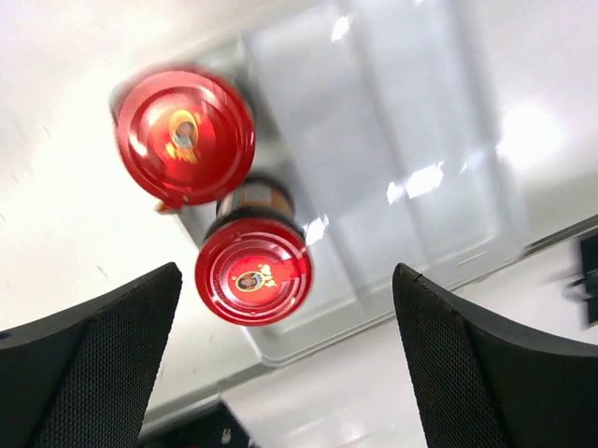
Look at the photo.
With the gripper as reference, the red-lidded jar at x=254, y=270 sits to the left.
